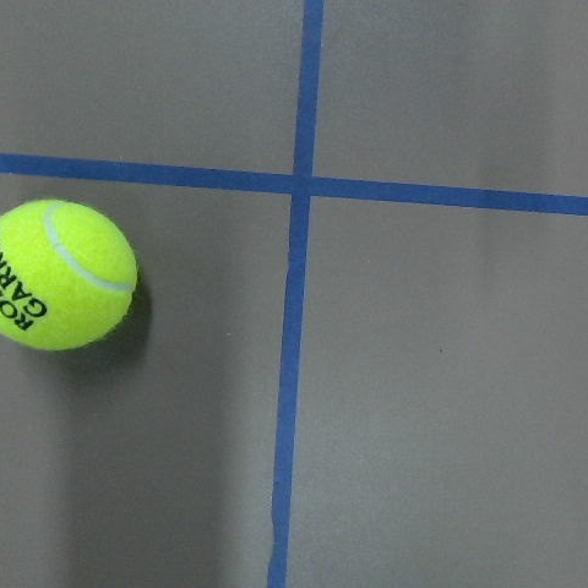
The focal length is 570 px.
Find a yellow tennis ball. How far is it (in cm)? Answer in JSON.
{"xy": [58, 270], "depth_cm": 23.7}
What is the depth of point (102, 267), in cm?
24.8
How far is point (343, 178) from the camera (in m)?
0.30
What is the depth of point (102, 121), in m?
0.29
